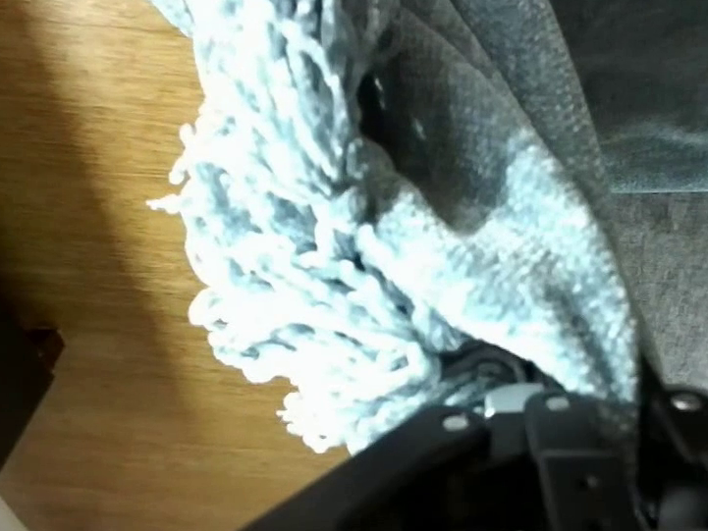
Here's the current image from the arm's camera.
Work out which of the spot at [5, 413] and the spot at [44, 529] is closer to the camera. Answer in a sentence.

Looking at the spot at [5, 413] and the spot at [44, 529], the camera sits closer to the spot at [5, 413].

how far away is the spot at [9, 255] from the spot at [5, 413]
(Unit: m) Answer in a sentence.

The segment joining the spot at [5, 413] and the spot at [9, 255] has a length of 0.30 meters.

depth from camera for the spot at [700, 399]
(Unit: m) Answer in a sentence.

The depth of the spot at [700, 399] is 0.12 meters.

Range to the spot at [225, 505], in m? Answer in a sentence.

Relative to the camera, the spot at [225, 505] sits at a depth of 2.09 meters.

